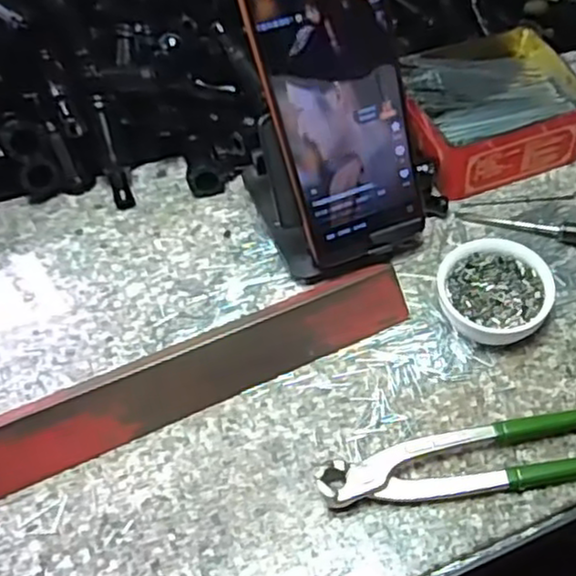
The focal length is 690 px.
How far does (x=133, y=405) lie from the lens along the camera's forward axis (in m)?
0.419

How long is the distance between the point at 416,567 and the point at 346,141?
0.813 feet

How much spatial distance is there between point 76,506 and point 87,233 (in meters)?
0.198

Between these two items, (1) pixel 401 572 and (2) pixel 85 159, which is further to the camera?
(2) pixel 85 159

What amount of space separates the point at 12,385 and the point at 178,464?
11.4 centimetres

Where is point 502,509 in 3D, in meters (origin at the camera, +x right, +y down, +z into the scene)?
(0.119, 0.123, 0.357)

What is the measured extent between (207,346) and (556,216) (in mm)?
261

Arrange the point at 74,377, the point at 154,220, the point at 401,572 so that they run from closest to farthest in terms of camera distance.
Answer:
1. the point at 401,572
2. the point at 74,377
3. the point at 154,220

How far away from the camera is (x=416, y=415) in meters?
0.402

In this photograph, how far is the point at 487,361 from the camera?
41.8 cm

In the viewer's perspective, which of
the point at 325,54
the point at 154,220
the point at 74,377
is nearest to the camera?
the point at 325,54

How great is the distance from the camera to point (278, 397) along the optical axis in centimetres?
42.1

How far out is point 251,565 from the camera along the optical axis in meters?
0.360

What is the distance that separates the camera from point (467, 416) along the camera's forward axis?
398 mm

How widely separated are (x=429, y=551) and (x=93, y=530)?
0.180m

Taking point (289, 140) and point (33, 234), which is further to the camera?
point (33, 234)

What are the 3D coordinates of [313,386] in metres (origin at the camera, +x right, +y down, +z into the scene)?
(0.018, 0.061, 0.422)

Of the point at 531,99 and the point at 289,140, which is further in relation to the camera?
the point at 531,99

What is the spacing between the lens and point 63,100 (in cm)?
50.8

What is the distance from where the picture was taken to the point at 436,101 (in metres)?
0.506

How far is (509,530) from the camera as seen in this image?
0.350 metres

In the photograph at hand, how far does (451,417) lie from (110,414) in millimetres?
195

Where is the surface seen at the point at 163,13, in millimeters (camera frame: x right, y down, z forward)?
(-75, -180, 536)
